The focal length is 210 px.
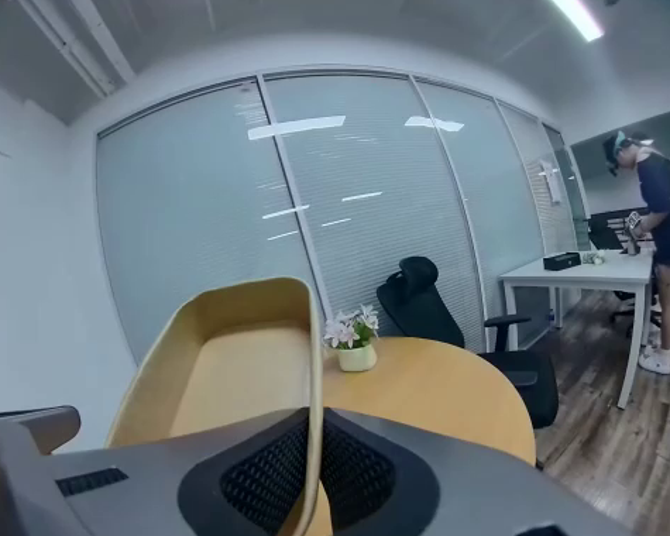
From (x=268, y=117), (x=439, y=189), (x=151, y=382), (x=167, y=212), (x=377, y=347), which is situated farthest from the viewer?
(x=439, y=189)

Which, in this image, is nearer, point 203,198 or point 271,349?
point 271,349

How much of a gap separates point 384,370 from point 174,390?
56.9 centimetres

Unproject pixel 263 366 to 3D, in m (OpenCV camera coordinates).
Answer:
(-0.051, 0.069, 0.135)

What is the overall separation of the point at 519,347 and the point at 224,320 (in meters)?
2.112

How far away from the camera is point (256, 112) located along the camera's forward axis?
3.314 feet

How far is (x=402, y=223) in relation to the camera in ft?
3.816

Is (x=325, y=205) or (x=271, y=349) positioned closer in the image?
(x=271, y=349)

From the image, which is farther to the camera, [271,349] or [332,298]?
[332,298]

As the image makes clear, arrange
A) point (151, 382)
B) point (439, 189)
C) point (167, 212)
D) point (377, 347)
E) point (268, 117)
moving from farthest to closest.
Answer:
point (439, 189) → point (268, 117) → point (167, 212) → point (377, 347) → point (151, 382)

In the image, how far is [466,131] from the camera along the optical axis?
1375 mm

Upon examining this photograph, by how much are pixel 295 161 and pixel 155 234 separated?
2.548ft

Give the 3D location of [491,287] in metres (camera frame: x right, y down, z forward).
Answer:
(1.098, 0.102, 1.321)

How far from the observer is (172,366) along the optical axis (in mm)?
123

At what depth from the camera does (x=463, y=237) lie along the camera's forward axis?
1274mm

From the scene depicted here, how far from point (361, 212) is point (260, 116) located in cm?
75.5

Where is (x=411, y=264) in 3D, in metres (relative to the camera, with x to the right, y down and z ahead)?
(0.334, -0.020, 0.919)

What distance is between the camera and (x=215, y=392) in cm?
12.2

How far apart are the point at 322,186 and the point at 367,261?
0.441 meters

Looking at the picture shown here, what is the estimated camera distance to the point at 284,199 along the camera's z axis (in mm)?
1016

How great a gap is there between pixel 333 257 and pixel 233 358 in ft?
3.033

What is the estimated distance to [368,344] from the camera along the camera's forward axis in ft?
2.033

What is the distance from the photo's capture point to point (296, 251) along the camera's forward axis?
3.329 ft
